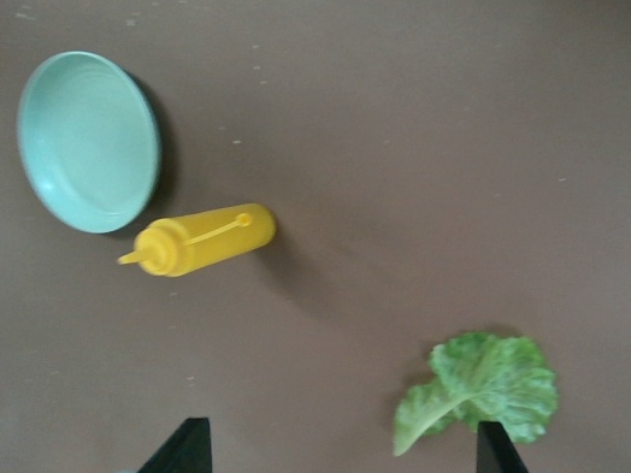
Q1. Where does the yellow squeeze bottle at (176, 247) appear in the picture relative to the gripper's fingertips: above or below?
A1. In the picture, the yellow squeeze bottle at (176, 247) is above the gripper's fingertips.

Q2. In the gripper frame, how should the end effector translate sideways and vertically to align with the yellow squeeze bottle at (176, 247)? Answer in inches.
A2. Go 5.6in left and 1.9in up.

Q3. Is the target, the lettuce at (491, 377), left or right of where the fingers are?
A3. Right for the lettuce at (491, 377).

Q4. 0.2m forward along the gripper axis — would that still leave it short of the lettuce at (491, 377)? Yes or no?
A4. yes

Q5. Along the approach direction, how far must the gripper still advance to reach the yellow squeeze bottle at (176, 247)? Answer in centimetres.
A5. About 20.2cm.

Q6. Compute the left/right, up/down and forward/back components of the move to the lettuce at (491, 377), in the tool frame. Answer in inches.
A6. The gripper should go 4.6in right, 3.1in down and 10.2in forward.

